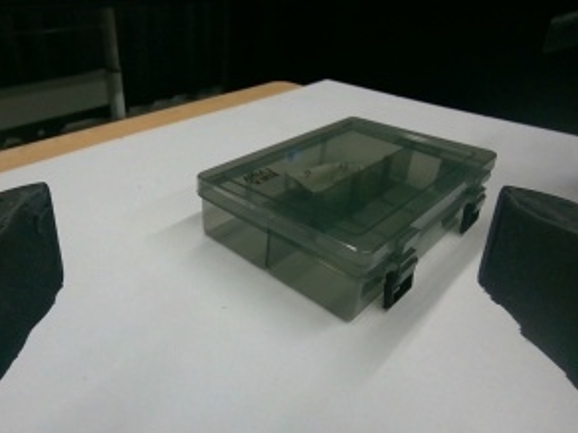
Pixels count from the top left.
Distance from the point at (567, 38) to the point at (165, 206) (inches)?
About 13.6 in apart.

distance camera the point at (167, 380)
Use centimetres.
It's roughly 20.0 cm from the lens.

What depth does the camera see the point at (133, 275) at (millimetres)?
I'd estimate 263 mm.

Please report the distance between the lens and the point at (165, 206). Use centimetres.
Looks like 33.9 cm.

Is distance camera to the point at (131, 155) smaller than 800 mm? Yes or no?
Yes.

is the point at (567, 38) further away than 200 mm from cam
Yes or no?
Yes.

